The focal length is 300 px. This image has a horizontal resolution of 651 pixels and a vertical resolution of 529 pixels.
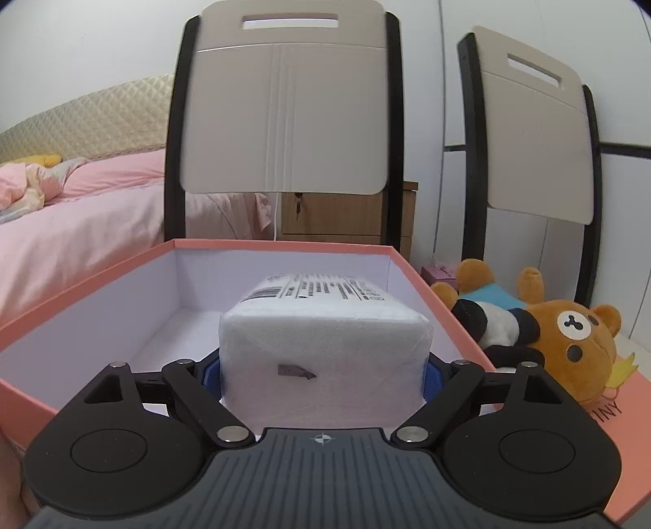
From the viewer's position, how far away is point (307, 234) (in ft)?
2.908

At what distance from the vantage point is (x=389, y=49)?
359 mm

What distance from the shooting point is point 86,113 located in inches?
37.58

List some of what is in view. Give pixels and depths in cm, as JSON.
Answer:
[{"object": "open pink box", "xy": [81, 293], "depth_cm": 21.1}, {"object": "white wrapped tissue pack", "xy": [322, 329], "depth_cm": 10.2}]

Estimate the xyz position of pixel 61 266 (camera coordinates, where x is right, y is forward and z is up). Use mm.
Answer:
(-241, 205, 6)

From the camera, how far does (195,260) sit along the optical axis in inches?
15.83

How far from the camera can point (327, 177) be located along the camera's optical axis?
40.5 centimetres

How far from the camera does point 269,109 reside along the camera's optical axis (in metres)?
0.381

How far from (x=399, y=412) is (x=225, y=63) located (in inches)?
18.83

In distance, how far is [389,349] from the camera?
0.104 meters

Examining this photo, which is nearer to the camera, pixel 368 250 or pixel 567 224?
pixel 368 250

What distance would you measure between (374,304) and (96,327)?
10.37 inches

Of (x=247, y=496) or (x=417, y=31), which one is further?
(x=417, y=31)

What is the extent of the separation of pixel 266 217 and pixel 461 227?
77.0 cm

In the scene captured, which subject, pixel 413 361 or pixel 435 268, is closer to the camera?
pixel 413 361

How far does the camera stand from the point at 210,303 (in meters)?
0.420

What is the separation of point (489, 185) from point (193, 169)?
1.456ft

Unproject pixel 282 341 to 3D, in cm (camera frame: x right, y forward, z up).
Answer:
(-1.3, 10.1, -2.3)
